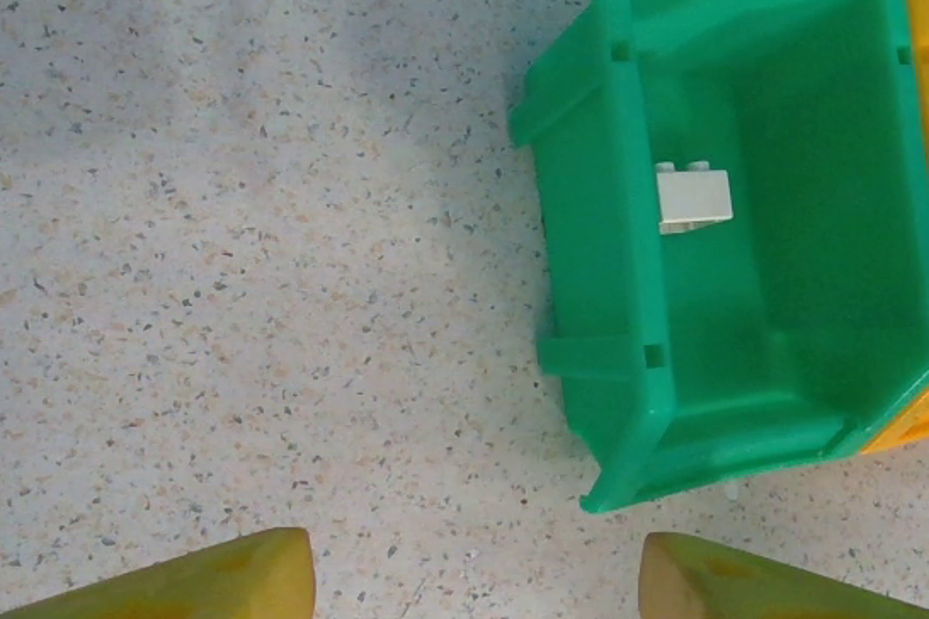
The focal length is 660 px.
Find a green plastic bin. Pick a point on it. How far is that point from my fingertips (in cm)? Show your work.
Where the fingertips would meet: at (475, 567), depth ~ 9.3 cm
Green plastic bin: at (751, 342), depth ~ 28.9 cm
Ahead = object depth - fingertip depth = 28.9 - 9.3 = 19.6 cm
Right of the fingertips ~ 12.3 cm
Down from the fingertips ~ -2.6 cm
Distance = sqrt(ahead**2 + right**2 + down**2) = sqrt(19.6**2 + 12.3**2 + (-2.6)**2) = 23.3 cm
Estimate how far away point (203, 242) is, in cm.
23.0
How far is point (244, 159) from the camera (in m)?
0.235
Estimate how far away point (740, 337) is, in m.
0.288
